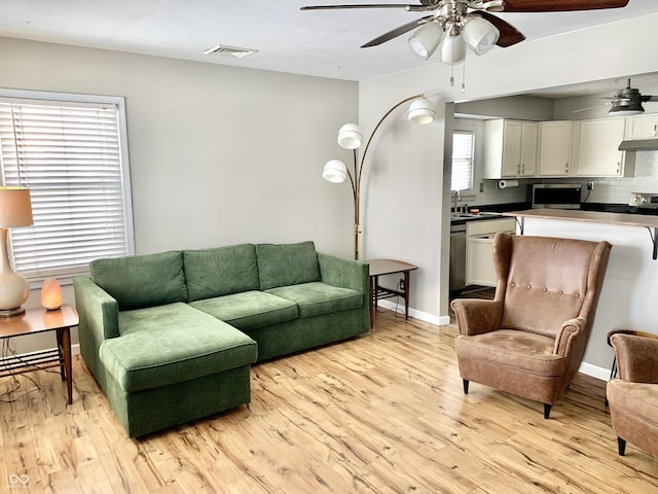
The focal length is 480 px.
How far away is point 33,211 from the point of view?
12.1 ft

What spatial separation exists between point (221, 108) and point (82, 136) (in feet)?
3.96

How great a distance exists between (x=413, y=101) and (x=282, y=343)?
2.51 metres

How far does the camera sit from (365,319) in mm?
4398

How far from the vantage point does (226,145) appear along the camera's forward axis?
4496 mm

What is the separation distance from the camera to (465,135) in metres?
6.24

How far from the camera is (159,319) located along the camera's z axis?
342cm

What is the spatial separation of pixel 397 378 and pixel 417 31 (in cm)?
241

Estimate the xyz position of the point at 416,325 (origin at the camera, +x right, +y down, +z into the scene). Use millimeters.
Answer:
(868, 777, 4762)

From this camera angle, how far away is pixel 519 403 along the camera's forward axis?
124 inches

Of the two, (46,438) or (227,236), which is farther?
(227,236)

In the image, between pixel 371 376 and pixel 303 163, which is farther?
pixel 303 163

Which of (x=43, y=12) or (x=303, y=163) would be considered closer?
(x=43, y=12)

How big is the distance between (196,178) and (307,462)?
2744mm

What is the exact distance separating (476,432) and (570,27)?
9.09ft

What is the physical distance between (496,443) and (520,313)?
1.08m

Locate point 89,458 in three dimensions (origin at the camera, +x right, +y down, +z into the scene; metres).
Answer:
(-1.27, 1.12, 2.55)

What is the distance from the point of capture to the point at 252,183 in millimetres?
4695

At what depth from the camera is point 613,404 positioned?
2.49 meters

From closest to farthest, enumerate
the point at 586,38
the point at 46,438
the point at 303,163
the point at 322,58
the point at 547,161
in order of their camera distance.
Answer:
the point at 46,438, the point at 586,38, the point at 322,58, the point at 303,163, the point at 547,161

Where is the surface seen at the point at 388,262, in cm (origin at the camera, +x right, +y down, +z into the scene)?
(62, 17, 503)

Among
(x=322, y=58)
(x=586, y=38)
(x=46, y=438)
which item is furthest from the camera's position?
(x=322, y=58)

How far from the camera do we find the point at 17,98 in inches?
140
